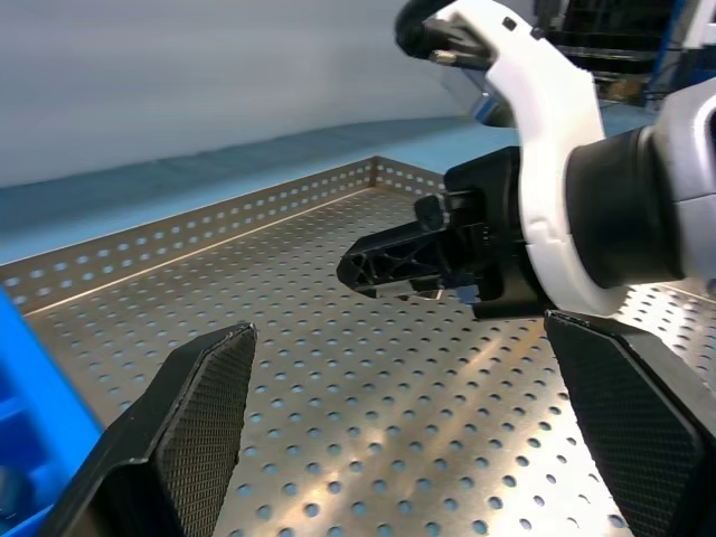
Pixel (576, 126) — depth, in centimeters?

14.0 cm

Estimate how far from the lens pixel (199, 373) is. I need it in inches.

2.9 in

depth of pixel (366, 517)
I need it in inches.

8.0 in

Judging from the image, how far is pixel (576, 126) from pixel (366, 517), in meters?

0.185 m

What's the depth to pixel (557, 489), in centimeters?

21.9 cm

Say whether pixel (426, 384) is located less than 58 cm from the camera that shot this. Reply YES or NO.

YES

